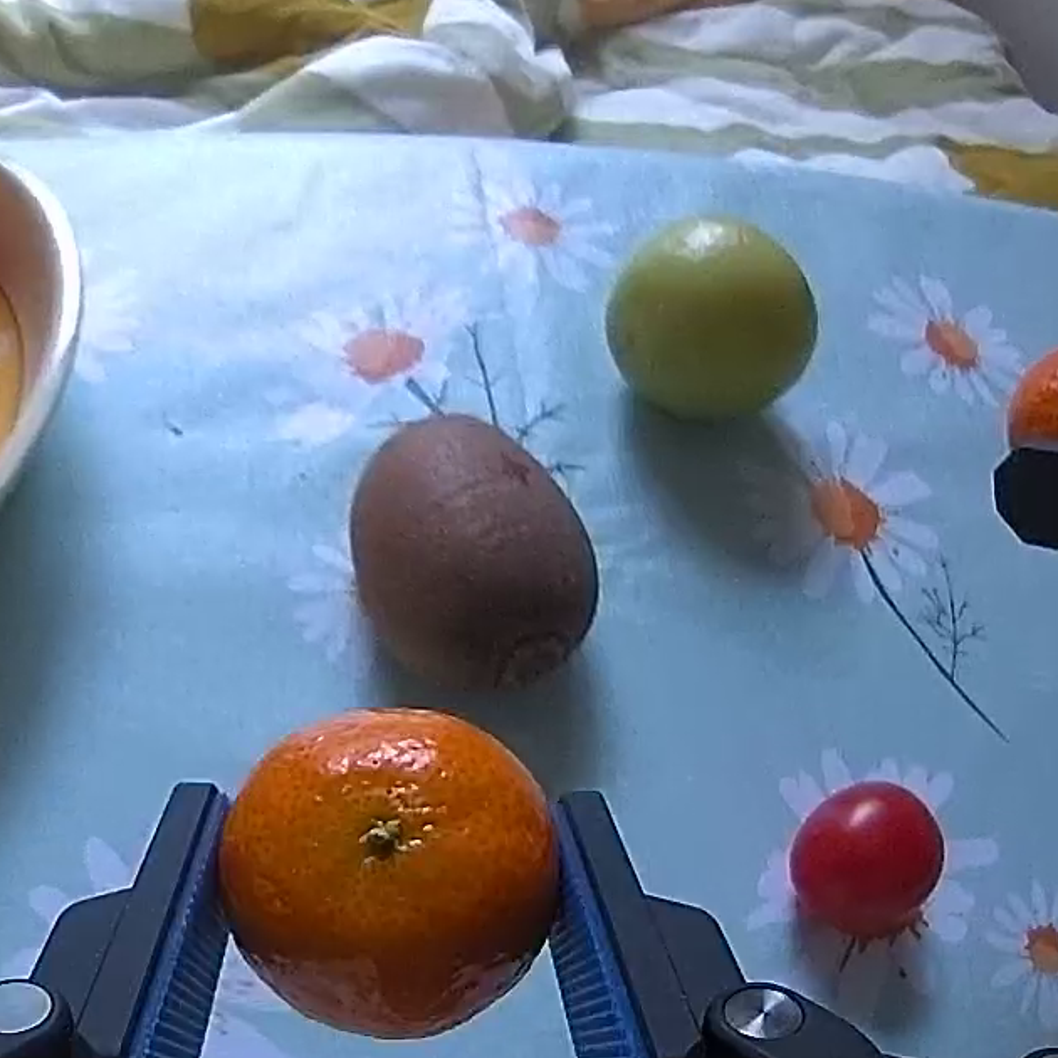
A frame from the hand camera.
After a vertical flip of this frame, where would the green fruit @ (711, 316) appear: left or right?
=> right
If y coordinates were measured upward from the bottom edge of the photo, which of the green fruit @ (711, 316) or the kiwi would have the larger y?
=> the green fruit
If the robot visits the small red tomato @ (869, 855) first and then the kiwi, which way does it travel between them, left or right?
=> left
Facing the camera, which way do I nudge the kiwi so it gets nearer the green fruit @ (711, 316), my left or right?
=> left
With a dark bar growing down from the image's top, would the kiwi stay uncovered longer than the small red tomato @ (869, 855)?
=> no
